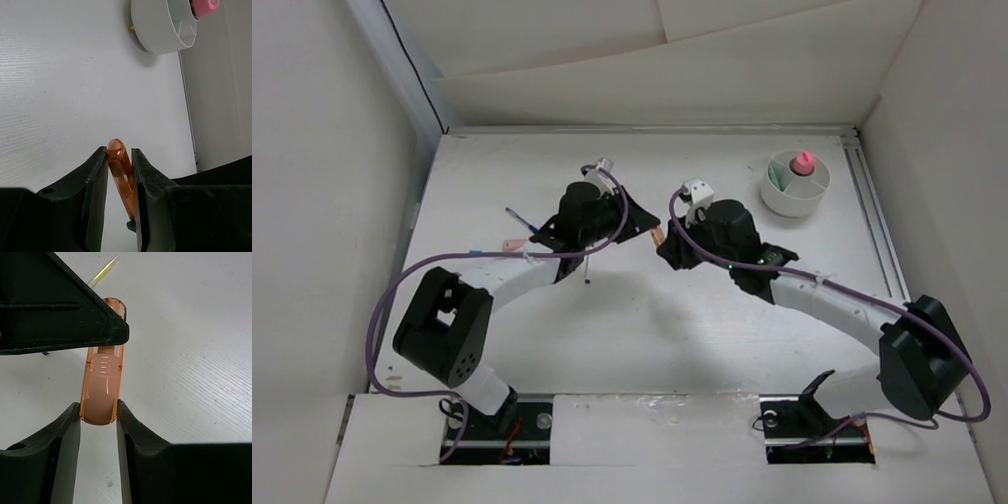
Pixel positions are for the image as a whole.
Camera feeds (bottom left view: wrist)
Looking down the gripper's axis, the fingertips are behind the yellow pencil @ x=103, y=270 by 265 mm.
